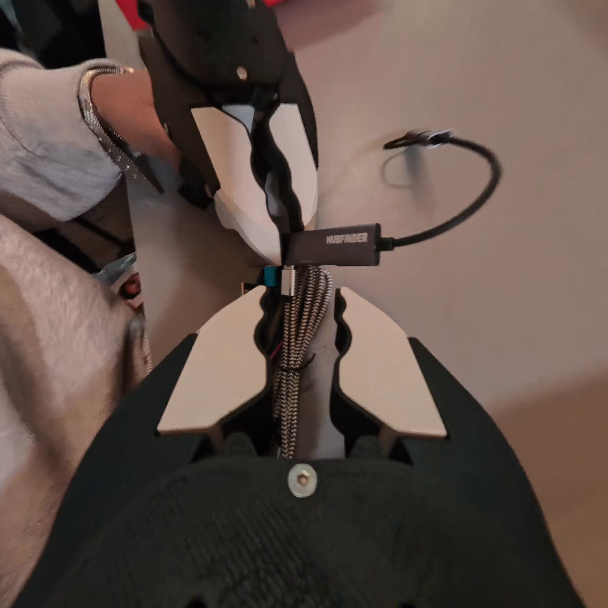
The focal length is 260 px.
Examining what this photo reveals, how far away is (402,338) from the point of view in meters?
0.09

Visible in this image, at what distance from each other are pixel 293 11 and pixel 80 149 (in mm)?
284

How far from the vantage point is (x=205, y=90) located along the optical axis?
0.14 meters

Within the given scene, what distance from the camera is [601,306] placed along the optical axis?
6.48 inches

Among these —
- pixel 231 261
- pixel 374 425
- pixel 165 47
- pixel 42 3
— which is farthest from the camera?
pixel 42 3

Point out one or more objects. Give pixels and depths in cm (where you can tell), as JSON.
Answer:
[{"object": "adapter", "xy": [332, 245], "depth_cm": 14.3}, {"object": "metal band", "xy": [92, 116]}, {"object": "silver plug", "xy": [288, 279], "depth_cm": 16.9}]

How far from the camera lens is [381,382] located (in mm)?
77

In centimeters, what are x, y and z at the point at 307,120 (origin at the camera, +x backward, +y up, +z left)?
(-16.4, 11.8, -0.2)

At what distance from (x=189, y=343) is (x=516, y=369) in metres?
0.19

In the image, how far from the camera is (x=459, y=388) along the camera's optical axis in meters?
0.07

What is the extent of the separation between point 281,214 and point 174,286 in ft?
0.36

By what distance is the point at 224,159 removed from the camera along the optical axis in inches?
5.48

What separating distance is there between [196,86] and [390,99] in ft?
0.62

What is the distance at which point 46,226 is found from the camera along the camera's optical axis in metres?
0.28

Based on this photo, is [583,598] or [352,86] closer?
[583,598]

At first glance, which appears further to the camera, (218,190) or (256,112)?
(256,112)

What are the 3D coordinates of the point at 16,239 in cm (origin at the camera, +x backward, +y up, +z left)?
(-20.8, 5.2, 23.4)

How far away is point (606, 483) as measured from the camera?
14.0 cm
